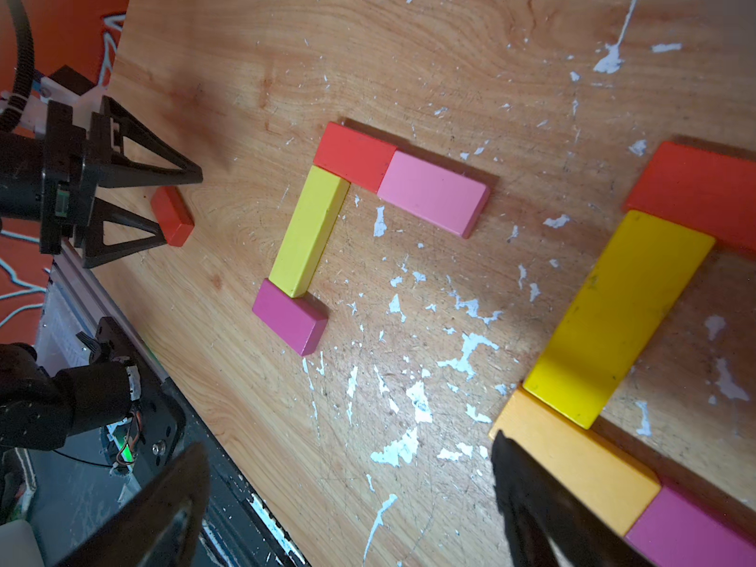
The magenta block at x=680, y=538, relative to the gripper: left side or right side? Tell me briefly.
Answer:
Right, no doubt.
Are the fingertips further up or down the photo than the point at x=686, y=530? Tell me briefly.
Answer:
In the photo, the fingertips appear further up.
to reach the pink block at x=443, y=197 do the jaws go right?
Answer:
Yes.
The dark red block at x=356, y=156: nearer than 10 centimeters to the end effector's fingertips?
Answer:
No.
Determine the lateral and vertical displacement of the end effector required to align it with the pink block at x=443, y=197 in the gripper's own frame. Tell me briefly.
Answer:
Go 5.2 centimeters right and 4.4 centimeters up.
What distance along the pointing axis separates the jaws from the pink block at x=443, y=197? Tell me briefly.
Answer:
Still 11.9 centimeters.
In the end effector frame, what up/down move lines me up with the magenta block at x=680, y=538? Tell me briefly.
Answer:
A correction of 5.5 centimeters down.
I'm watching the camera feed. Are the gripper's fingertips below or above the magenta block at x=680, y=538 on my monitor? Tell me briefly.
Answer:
In the image, the gripper's fingertips are above the magenta block at x=680, y=538.
